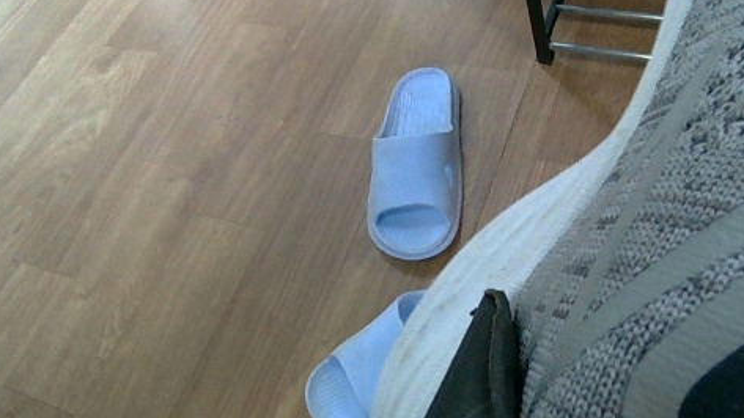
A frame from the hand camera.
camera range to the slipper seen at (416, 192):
63.9 cm
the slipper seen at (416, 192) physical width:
9.5 cm
